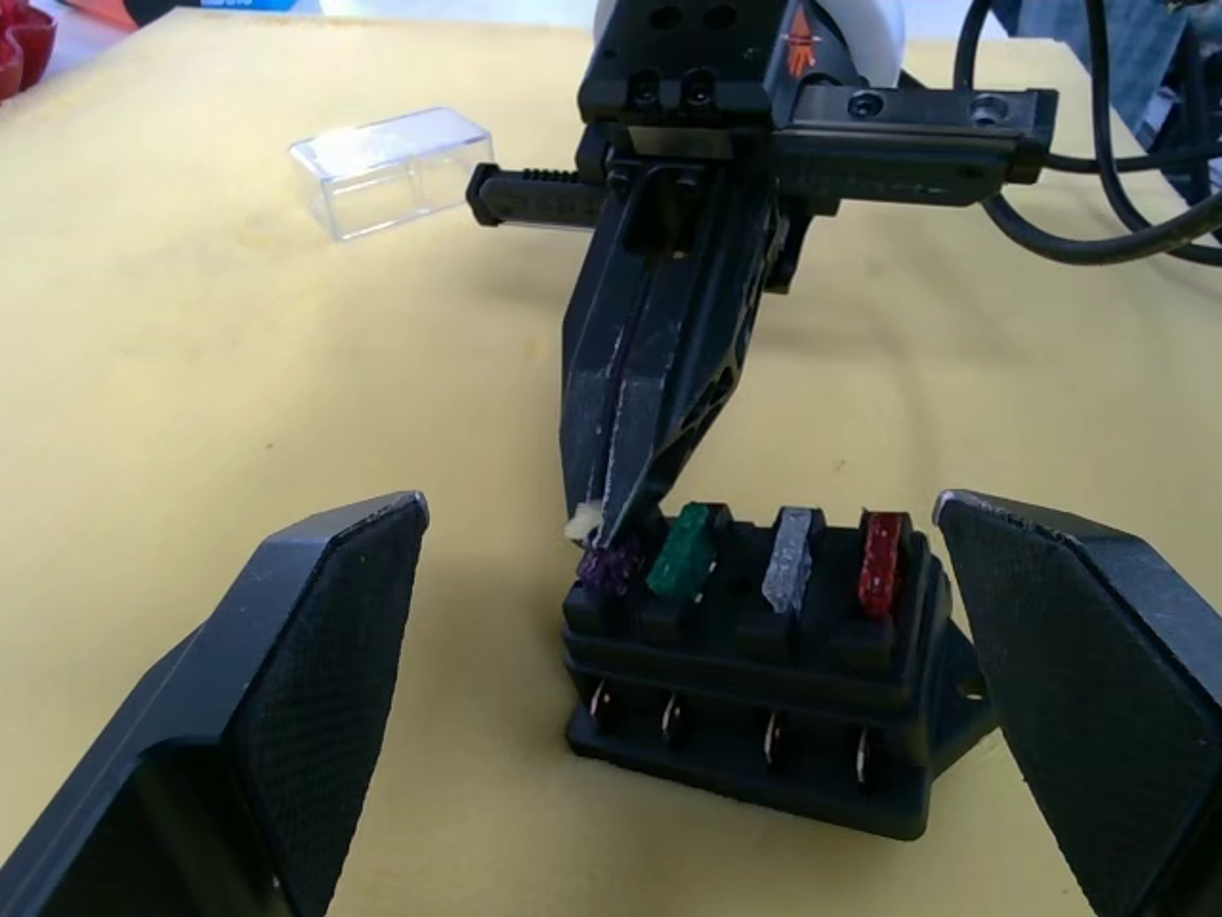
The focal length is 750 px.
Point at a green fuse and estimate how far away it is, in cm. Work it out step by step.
Position in the image: (684, 562)
Opposite edges: (667, 597), (709, 509)
Apparent size = sqrt((709 - 667)^2 + (597 - 509)^2) = 98 px
Real size ≈ 1.7 cm
Distance from the camera = focal length * real size / apparent size = 750 * 1.7 / 98 = 13.0 cm
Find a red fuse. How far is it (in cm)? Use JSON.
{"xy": [884, 526], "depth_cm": 12.2}
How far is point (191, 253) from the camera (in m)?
0.251
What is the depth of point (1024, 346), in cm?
21.6
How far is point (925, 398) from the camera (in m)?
0.200
